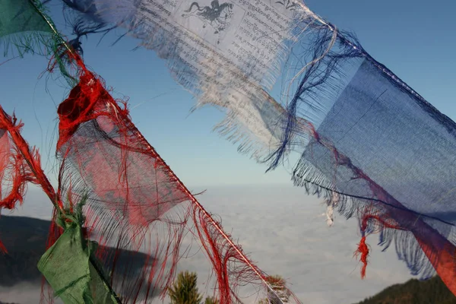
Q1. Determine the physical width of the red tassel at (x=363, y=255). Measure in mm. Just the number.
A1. 20

